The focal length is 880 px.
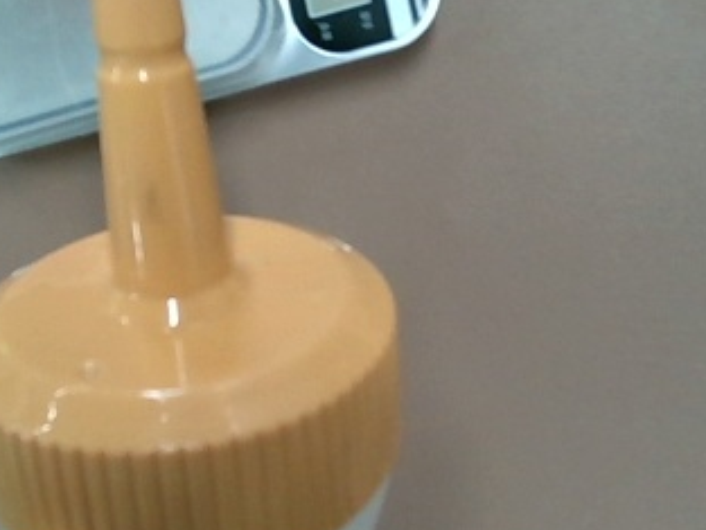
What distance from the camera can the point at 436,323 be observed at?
324mm

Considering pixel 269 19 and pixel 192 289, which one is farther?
pixel 269 19

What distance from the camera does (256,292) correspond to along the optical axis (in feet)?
0.279

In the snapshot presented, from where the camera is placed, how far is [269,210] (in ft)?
1.085

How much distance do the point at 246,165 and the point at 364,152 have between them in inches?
1.77

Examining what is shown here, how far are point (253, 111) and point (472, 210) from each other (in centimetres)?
8.9

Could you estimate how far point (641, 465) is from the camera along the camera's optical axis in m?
0.317

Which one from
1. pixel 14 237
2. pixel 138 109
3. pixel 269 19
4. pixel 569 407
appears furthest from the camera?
pixel 14 237

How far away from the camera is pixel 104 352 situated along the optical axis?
0.251 feet

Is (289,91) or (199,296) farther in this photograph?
(289,91)

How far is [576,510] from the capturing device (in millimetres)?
322

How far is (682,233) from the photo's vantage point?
0.308 meters

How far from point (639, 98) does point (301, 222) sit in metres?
0.127

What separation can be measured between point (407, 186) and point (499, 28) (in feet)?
0.210

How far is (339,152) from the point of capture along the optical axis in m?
0.324

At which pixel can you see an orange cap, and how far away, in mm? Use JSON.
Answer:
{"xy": [179, 404], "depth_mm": 72}

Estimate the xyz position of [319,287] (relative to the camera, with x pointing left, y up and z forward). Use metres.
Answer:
(0.003, -0.002, 0.087)

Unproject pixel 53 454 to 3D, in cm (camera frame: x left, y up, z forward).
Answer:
(2.5, -1.6, 7.1)
